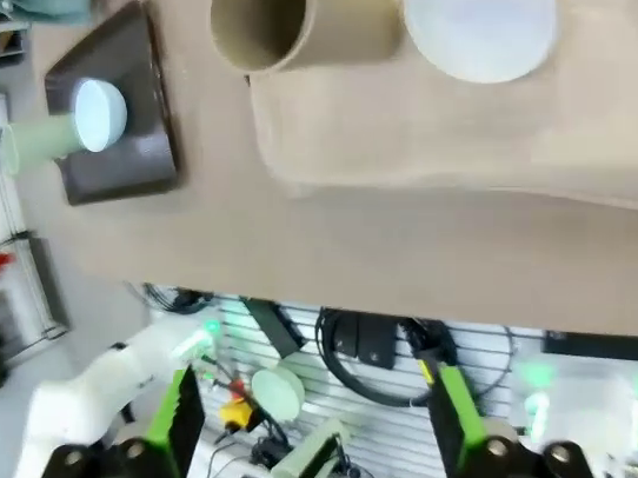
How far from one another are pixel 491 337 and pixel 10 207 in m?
4.209

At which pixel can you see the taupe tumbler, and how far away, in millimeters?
[268, 15], 295 millimeters

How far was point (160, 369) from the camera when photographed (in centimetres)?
80.6

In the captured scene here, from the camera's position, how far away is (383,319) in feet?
2.064

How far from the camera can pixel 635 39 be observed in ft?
0.780

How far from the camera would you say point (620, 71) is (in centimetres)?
25.4

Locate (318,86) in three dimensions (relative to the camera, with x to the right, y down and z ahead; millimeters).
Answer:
(0, -152, 409)

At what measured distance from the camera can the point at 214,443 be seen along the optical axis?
1015 mm

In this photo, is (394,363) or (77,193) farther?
(77,193)

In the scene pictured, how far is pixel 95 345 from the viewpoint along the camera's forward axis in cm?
318.6

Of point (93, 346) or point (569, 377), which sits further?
point (93, 346)

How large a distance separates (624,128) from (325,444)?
2.080ft

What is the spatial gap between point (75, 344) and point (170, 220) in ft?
12.017

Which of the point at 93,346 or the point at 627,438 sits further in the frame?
the point at 93,346

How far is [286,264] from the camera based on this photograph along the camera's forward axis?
522 mm

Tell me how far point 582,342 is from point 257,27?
1.704ft

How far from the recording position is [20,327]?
3281mm

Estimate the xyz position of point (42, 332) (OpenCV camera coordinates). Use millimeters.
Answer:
(-2673, 884, 3461)
